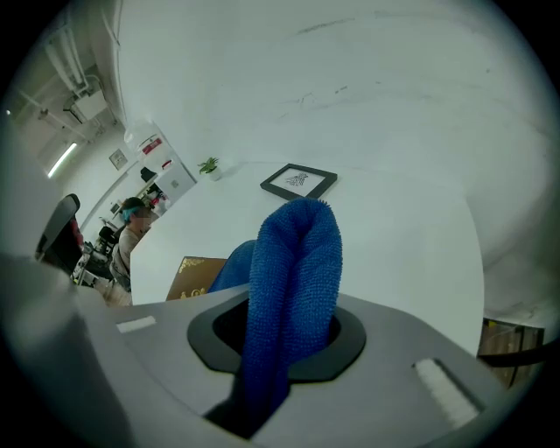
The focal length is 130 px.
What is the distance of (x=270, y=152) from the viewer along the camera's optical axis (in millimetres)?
396

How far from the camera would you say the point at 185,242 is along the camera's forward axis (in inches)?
11.38

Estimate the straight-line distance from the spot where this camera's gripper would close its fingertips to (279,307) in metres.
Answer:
0.05

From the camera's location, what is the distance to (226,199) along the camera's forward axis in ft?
1.18

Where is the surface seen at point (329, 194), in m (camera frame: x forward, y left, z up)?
(0.252, -0.098, 0.049)

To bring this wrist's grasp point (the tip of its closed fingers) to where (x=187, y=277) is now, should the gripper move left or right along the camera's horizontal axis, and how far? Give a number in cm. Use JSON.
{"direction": "left", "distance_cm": 12.8}

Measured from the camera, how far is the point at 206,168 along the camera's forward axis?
1.460 feet

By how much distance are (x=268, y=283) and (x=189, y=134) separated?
85.6cm

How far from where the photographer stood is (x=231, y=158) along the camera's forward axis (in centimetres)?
53.4

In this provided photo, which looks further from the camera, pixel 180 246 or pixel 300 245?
pixel 180 246

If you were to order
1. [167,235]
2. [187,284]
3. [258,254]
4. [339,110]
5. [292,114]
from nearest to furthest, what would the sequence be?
[258,254] < [187,284] < [339,110] < [292,114] < [167,235]

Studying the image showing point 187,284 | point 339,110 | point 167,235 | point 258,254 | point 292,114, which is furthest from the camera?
point 167,235

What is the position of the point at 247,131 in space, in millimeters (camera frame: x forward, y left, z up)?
(376, 108, 283)

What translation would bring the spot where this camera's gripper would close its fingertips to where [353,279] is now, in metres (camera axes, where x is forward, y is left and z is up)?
(0.038, -0.099, -0.023)

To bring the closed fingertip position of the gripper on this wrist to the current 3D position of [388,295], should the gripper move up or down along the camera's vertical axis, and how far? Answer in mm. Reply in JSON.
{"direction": "down", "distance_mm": 37}

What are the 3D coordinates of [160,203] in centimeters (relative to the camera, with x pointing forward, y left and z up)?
(162.5, 186.2, 24.1)

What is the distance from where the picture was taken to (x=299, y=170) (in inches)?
12.88

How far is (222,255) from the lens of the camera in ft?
0.76

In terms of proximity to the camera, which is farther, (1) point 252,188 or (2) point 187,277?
(1) point 252,188

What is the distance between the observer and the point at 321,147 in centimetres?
29.4

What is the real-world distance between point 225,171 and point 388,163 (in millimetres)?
548

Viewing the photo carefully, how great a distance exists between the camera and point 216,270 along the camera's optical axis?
0.15 meters

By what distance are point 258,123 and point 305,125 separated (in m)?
0.15

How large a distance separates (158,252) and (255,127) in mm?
471

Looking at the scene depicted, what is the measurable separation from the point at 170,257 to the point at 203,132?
548 mm

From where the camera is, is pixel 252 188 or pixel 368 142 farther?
pixel 252 188
